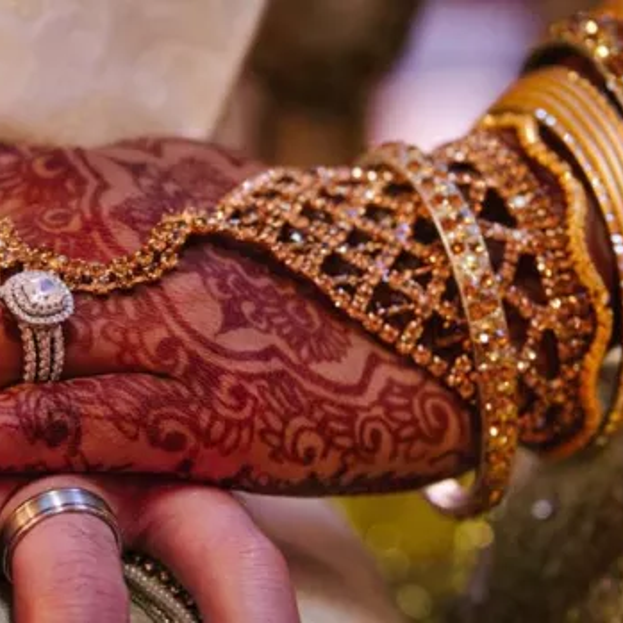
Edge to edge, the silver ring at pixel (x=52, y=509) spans 18 mm.
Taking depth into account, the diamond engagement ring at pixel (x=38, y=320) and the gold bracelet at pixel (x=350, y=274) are 70 mm apart.
